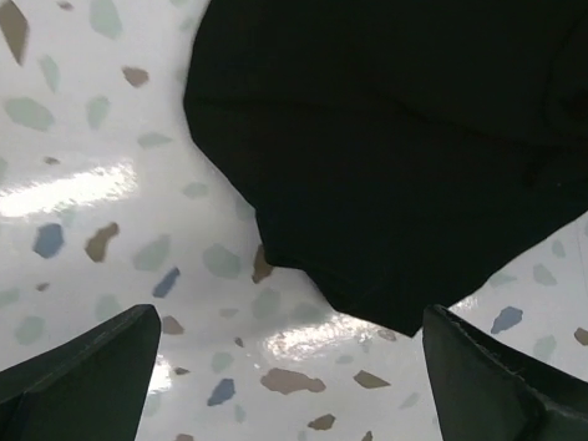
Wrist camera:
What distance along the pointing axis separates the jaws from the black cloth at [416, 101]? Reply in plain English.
9.4 centimetres or so.
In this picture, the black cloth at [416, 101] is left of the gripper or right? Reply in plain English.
Right for the black cloth at [416, 101].
